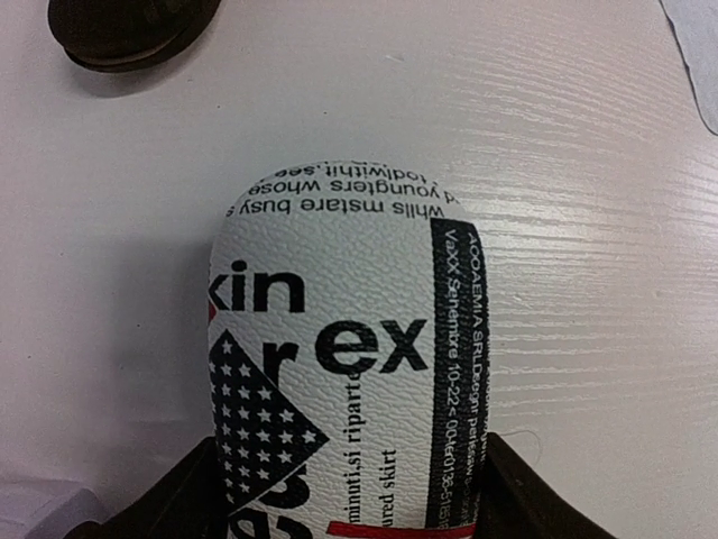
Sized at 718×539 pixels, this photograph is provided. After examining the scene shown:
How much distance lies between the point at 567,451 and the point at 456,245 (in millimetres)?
88

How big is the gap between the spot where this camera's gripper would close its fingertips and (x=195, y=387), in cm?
5.0

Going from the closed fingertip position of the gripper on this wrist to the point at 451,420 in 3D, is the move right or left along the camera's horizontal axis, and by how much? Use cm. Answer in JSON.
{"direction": "right", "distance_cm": 2.1}

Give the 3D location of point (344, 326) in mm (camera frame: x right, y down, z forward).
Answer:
(-1, 11, 68)

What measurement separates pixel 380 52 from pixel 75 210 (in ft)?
0.37

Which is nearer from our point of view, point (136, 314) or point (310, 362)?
point (310, 362)

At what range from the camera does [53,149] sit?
10.8 centimetres

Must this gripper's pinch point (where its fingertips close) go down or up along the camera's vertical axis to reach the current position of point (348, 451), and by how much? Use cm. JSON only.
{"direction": "up", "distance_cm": 1.7}

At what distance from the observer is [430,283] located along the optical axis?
7.1 cm

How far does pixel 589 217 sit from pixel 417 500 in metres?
0.10

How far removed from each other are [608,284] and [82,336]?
6.87 inches

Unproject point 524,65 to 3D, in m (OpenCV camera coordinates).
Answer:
(0.057, -0.064, 0.104)

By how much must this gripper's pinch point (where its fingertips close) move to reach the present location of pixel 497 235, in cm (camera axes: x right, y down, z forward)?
(4.3, -6.1, 1.1)

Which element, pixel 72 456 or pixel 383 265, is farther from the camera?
pixel 72 456

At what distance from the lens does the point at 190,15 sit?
3.48 inches

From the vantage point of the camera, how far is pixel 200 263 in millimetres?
106

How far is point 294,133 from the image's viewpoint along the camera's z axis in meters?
0.11

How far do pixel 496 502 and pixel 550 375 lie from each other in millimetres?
45

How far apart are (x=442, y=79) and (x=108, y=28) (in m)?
0.10

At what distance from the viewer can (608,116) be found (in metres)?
0.10

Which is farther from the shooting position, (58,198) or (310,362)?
(58,198)

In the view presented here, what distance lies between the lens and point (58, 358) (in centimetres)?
10.7

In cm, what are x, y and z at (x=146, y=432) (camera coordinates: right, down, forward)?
(-6.7, 5.6, 10.6)

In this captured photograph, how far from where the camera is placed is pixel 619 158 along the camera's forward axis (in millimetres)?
103

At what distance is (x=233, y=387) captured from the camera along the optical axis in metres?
0.07
